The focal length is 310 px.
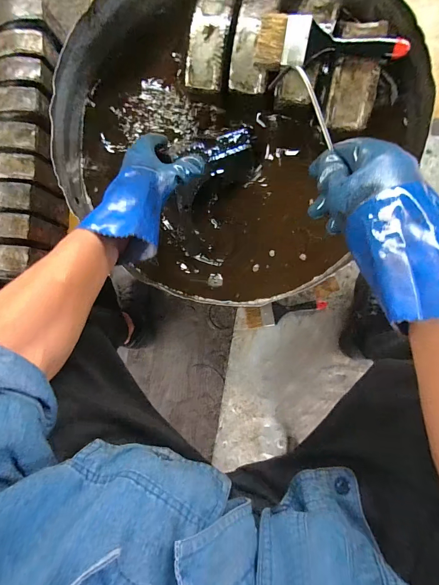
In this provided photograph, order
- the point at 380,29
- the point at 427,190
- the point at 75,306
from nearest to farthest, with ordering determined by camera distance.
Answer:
1. the point at 427,190
2. the point at 75,306
3. the point at 380,29

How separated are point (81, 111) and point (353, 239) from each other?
0.56 m

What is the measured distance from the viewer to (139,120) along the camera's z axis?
0.58 metres

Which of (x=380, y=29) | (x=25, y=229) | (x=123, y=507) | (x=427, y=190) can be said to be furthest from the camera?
(x=25, y=229)

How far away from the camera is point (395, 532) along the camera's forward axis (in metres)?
0.32

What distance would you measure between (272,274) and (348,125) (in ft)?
0.82

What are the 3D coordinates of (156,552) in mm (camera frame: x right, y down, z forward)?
(-40, 167, 201)

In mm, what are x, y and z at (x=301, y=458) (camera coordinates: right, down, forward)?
(121, 245, 462)

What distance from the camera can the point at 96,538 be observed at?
19.4 cm

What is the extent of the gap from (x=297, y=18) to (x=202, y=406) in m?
0.84

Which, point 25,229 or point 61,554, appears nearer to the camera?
point 61,554

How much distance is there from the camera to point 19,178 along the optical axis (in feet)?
2.58

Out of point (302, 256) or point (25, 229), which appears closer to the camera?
point (302, 256)

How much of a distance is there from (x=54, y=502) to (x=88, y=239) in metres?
0.26

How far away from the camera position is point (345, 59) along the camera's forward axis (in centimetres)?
45.6

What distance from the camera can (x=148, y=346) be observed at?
2.937 ft

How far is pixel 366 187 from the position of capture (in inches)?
10.26

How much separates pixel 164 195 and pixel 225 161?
0.19 metres

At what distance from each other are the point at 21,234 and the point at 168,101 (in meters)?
0.50

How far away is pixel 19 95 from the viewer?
2.559 feet

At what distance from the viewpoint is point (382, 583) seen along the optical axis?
0.826 ft

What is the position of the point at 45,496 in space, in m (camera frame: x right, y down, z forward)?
(-0.115, 0.135, 0.208)

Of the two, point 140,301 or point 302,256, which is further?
point 140,301
